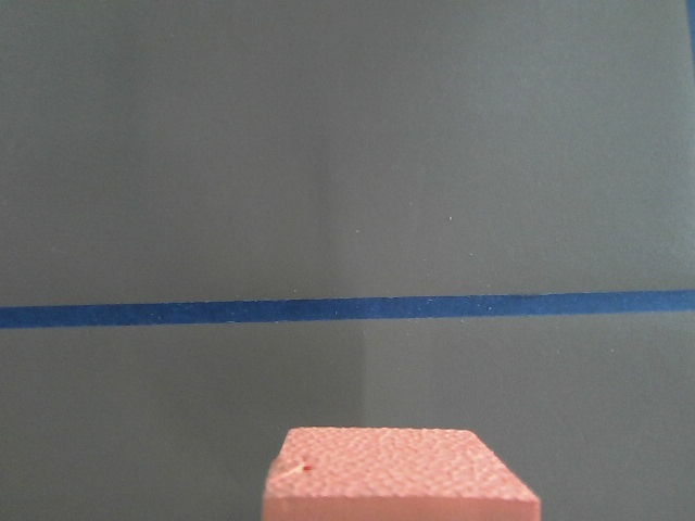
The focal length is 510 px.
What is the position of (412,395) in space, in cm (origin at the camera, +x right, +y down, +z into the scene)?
(3.2, 6.7, 25.5)

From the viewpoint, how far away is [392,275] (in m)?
0.26

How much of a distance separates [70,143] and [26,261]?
0.217 feet

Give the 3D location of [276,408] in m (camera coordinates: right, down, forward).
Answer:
(-0.036, 0.073, 0.253)

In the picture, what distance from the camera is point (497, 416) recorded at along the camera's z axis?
0.844ft

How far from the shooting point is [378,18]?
0.28m

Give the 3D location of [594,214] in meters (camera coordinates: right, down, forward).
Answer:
(0.130, -0.026, 0.267)

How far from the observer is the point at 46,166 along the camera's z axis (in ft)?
0.88

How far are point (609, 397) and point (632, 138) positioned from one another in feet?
0.45

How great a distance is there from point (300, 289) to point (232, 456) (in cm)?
9.0

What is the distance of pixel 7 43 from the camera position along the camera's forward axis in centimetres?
27.6

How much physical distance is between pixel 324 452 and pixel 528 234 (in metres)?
0.18

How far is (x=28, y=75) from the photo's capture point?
27.4cm

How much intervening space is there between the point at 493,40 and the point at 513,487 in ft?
0.79

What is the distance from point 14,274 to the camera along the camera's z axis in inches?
10.34

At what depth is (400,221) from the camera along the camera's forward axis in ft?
0.87

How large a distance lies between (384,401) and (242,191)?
131 mm

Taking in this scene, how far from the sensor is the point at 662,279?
0.26m

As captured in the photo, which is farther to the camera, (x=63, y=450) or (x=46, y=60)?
(x=46, y=60)
